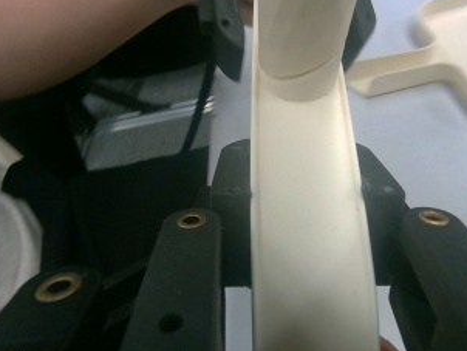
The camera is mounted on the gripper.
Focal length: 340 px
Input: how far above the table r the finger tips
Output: 11.3 cm
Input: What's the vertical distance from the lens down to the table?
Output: 20.6 cm
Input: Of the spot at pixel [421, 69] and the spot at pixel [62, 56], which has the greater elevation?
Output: the spot at pixel [62, 56]
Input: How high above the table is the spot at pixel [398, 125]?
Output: 0.0 cm
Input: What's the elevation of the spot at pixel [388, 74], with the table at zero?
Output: 2.1 cm
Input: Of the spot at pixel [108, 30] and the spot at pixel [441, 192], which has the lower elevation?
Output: the spot at pixel [441, 192]
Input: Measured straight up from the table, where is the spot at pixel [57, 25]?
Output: 10.0 cm
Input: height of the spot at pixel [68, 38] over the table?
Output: 8.9 cm
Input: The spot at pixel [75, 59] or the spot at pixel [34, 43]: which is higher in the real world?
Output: the spot at pixel [34, 43]
